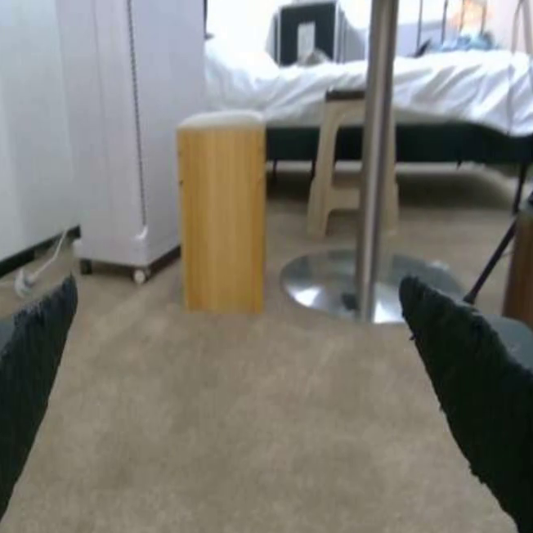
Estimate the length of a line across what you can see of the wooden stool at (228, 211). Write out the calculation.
True size ≈ 23.7 cm
Opposite edges: (181, 213), (265, 211)
Apparent size = sqrt((265 - 181)^2 + (213 - 211)^2) = 84 px
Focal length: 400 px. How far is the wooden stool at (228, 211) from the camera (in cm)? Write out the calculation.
Distance from the camera = focal length * true size / apparent size = 400 * 23.7 / 84 = 112.9 cm
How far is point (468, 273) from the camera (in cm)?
134.0
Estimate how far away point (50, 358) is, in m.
0.109
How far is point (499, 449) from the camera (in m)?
0.087
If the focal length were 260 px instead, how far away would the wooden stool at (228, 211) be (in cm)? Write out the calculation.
Distance from the camera = focal length * true size / apparent size = 260 * 23.7 / 84 = 73.4 cm
